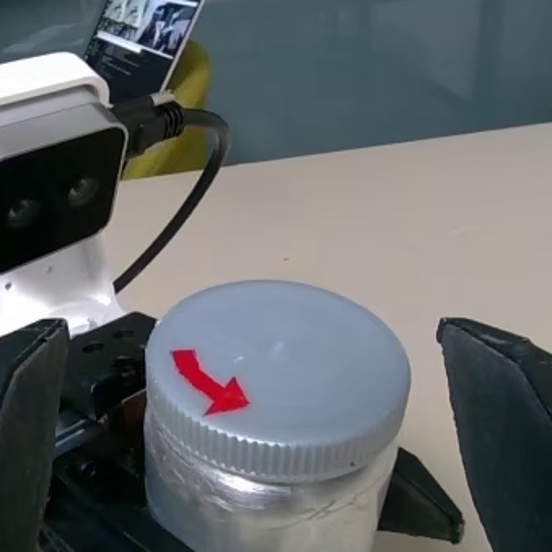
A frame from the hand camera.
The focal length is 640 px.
How wide should I open the fingers to get around the ribbed grey round cap, in millimeters?
Answer:
~51 millimeters
What's the spatial distance between the ribbed grey round cap at 279,381 and the red arrow at 228,398, in millimeters?
Answer:
~11 millimeters
Depth estimate for the ribbed grey round cap, please. Answer in millimeters.
Answer:
~124 millimeters
